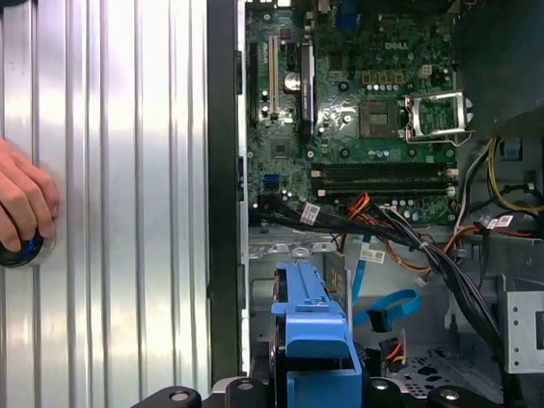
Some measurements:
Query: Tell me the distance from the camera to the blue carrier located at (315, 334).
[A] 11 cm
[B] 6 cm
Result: [A] 11 cm
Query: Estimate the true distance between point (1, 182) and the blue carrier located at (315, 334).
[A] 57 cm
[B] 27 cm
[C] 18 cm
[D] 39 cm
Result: [D] 39 cm
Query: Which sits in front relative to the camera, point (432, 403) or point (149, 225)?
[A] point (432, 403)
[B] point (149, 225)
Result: [A] point (432, 403)
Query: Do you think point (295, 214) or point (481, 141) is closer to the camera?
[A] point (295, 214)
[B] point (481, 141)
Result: [A] point (295, 214)
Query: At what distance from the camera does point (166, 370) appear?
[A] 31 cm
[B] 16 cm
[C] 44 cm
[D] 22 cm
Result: [C] 44 cm
